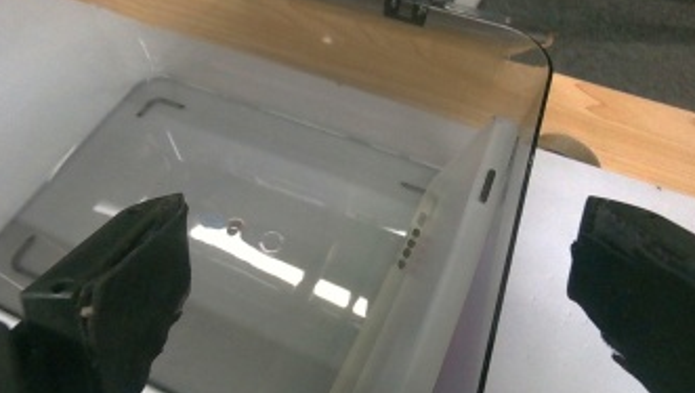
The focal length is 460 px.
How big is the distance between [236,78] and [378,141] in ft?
0.34

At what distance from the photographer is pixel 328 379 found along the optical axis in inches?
7.92

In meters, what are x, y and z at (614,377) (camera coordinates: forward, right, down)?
(0.209, 0.120, 0.082)

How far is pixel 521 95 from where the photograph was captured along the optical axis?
19.5 centimetres

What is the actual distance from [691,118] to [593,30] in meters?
1.22

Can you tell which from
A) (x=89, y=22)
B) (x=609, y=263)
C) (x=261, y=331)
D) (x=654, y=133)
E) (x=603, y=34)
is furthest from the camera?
(x=603, y=34)

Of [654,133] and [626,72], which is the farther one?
[626,72]

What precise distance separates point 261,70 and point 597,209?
0.25 metres

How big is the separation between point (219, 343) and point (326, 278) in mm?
59

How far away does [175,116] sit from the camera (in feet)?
0.91

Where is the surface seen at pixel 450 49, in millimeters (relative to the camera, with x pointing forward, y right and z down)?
(203, 45, -65)

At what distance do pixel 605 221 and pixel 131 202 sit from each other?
0.752 feet

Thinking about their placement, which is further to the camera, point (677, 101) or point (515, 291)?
point (677, 101)

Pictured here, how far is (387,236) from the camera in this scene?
0.791ft

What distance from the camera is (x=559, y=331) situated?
219mm

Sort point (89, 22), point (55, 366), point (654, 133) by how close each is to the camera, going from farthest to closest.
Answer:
point (654, 133) → point (89, 22) → point (55, 366)

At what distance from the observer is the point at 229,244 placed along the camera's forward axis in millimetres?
234

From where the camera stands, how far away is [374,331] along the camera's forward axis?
21.2cm

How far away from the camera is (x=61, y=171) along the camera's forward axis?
25.2 cm

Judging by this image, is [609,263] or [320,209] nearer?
[609,263]

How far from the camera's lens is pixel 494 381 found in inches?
8.08

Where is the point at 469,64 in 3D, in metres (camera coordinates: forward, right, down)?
(0.206, 0.054, -0.059)

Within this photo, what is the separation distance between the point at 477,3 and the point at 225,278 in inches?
54.14
